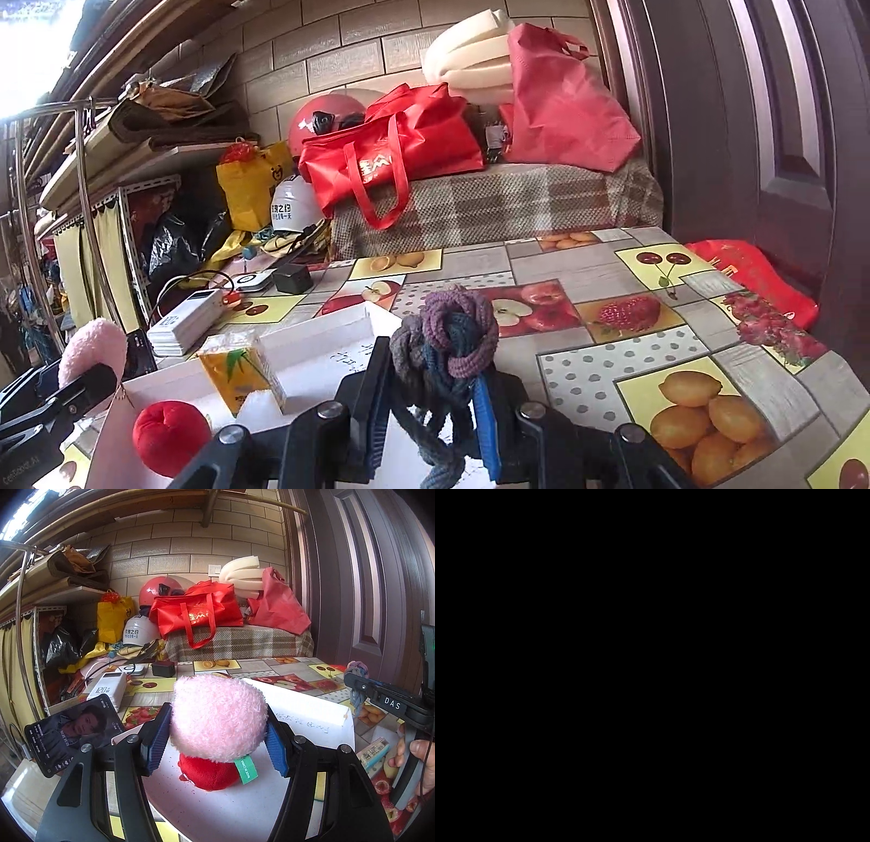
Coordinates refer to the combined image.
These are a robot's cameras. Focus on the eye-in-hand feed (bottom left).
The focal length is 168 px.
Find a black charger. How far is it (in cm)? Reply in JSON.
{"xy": [163, 668], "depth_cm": 48.4}
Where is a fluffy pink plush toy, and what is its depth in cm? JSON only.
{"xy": [219, 717], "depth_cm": 9.0}
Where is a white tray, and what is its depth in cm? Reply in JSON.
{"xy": [217, 809], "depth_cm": 12.4}
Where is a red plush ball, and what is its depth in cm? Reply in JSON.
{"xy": [209, 774], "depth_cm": 13.1}
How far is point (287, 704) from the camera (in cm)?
31.6
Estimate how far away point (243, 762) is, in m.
0.09
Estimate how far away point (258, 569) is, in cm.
71.1
